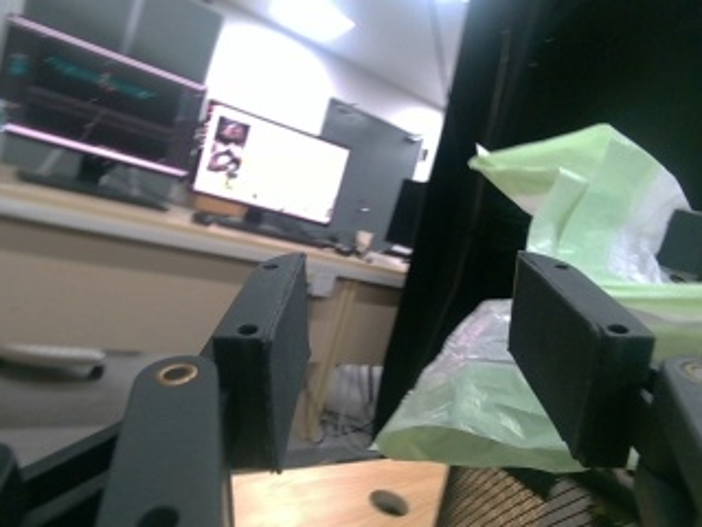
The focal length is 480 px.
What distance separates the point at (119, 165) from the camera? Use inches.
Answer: 66in.
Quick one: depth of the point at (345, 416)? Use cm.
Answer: 203cm.
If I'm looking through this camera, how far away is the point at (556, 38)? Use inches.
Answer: 62in.
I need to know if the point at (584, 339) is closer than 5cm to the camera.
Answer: No.
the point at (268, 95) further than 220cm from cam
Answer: Yes.
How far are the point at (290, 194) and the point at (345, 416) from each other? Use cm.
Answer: 96cm.
